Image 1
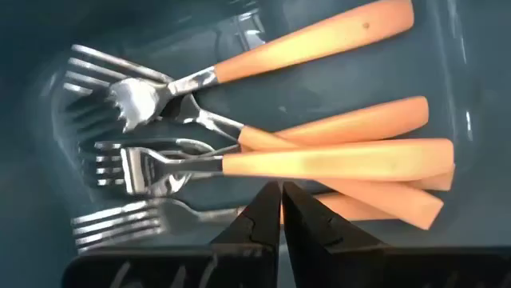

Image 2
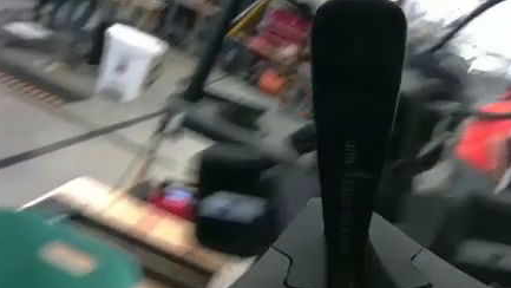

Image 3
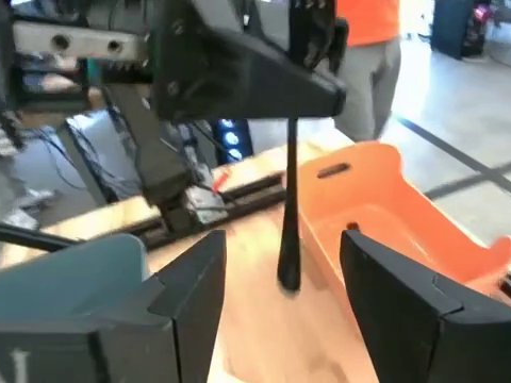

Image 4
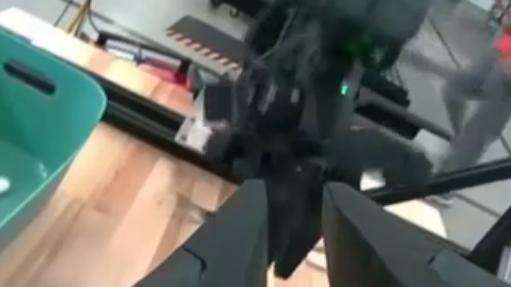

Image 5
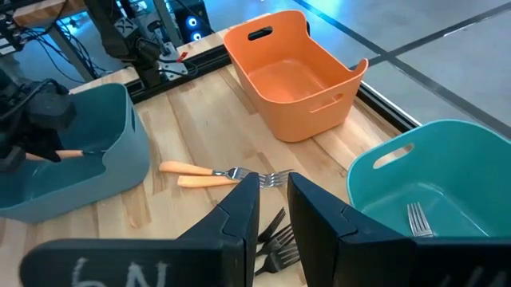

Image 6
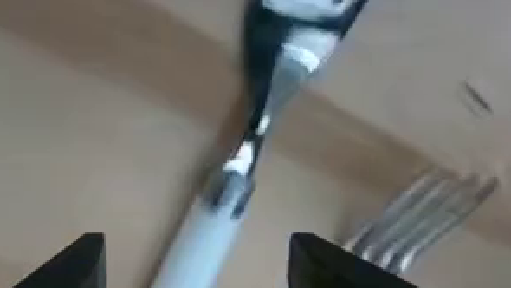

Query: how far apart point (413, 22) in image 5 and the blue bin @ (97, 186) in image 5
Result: Approx. 2586 mm.
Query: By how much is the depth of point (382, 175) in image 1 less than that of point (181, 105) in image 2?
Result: 866 mm.
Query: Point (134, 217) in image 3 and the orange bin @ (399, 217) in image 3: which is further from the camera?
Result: Point (134, 217) in image 3.
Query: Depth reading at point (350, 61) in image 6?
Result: Approx. 142 mm.
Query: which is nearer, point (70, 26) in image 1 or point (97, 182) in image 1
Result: Point (70, 26) in image 1.
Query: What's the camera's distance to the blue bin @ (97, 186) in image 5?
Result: Approx. 420 mm.
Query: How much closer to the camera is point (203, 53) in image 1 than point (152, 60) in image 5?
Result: 456 mm.
